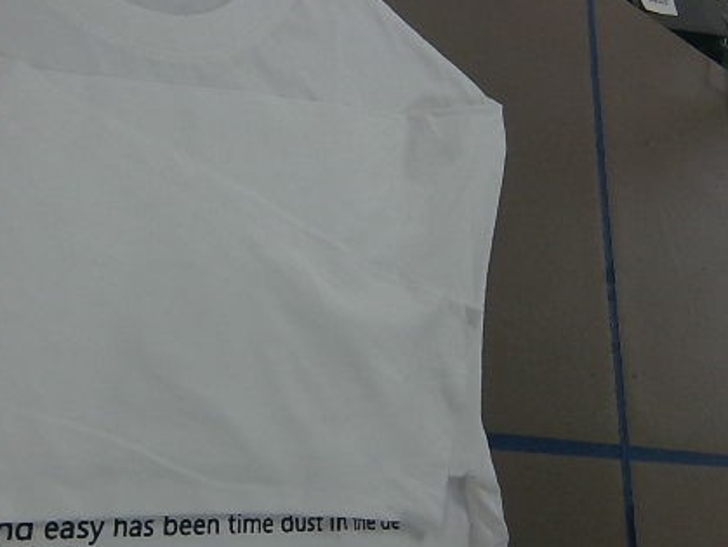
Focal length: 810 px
Who's farther from the camera here, point (659, 63) or point (58, 177)?
Point (659, 63)
